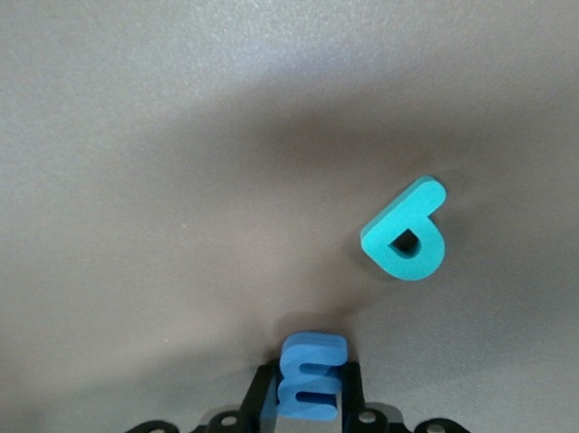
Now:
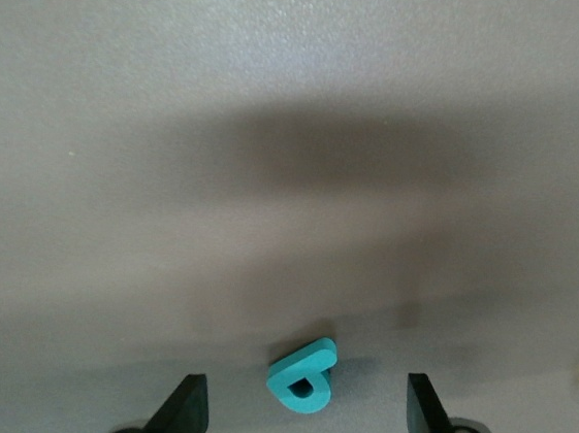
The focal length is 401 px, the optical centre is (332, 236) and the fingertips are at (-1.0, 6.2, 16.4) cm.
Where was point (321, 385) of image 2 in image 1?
[430, 235]
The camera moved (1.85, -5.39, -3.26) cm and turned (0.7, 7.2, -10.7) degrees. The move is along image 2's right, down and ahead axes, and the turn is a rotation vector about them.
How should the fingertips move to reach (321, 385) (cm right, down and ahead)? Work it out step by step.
Match in image 1: (430, 235)
Lens distortion: small
Without the rotation = (430, 235) rotated by (-0.7, -7.2, 10.7) degrees = (376, 253)
Disparity in y = 253 − 385 = -132 px
Pixels from centre = 253 − 236 = 17 px
Depth = (focal length × move down − pixels from centre × move ahead) ÷ disparity = (401 × (-5.39) − 17 × (-3.26)) ÷ (-132) = (-2161.39 − (-55.42)) ÷ (-132) = -2105.97 ÷ (-132) = 16.0 cm
Right of the camera = (x − centre x) × depth ÷ focal length = (321 − 332) × 16.0 ÷ 401 = -0.4 cm
Down from the camera = (y − centre y) × depth ÷ focal length = (385 − 236) × 16.0 ÷ 401 = 5.9 cm
Offset = (right, down, depth) − fingertips = (-0.4, 5.9, 16.0) − (-1.0, 6.2, 16.4) = (0.6, -0.3, -0.4) cm
Is that point where the fingertips would close? yes
